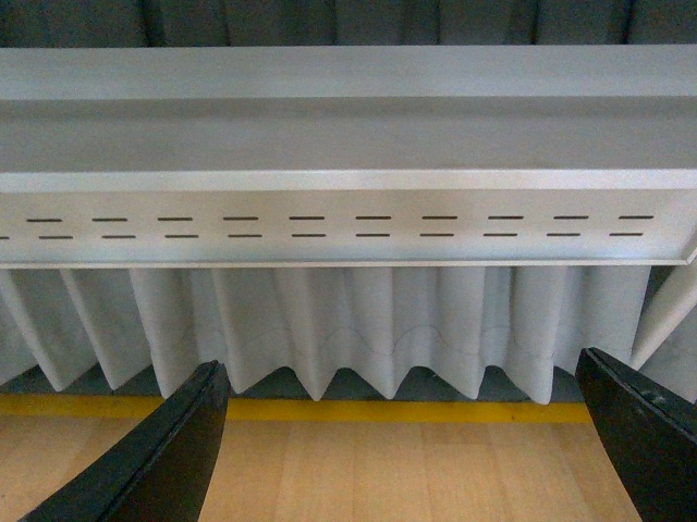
**Question:** camera to pixel 95,335 distance pls
Use centimetres. Tell me briefly.
**Answer:** Roughly 74.0 centimetres from the viewpoint.

**Question:** I'd like to know the distance between pixel 611,410 and pixel 413,358. Use centimetres. Tell me briefly.
**Answer:** I get 67.2 centimetres.

**Question:** How much greater is the camera distance to pixel 488,344 than to pixel 611,410 (centimetres)? Tell me briefly.
**Answer:** The gap is 71.3 centimetres.

**Question:** For the log: distance between pixel 488,344 and pixel 95,335 (centimetres)? Tell me briefly.
**Answer:** roughly 69.7 centimetres

**Question:** Which of pixel 653,401 and pixel 413,358 is at the greater distance from the camera? Tell me briefly.
**Answer:** Pixel 413,358 is more distant.

